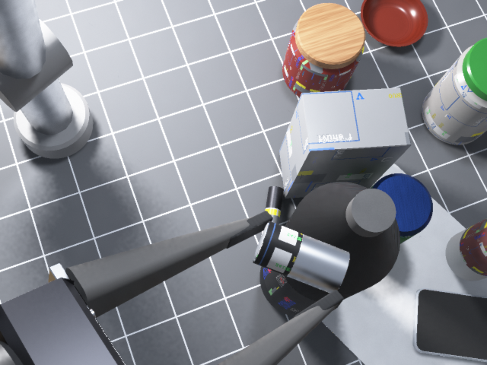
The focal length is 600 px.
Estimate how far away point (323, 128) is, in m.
0.572
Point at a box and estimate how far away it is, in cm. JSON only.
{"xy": [342, 138], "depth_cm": 57.0}
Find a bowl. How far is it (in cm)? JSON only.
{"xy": [394, 20], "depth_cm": 80.4}
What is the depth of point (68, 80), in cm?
74.7
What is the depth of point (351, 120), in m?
0.576
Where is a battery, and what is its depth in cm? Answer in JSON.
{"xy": [301, 258], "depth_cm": 33.4}
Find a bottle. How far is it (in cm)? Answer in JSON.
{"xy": [343, 232], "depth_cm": 41.9}
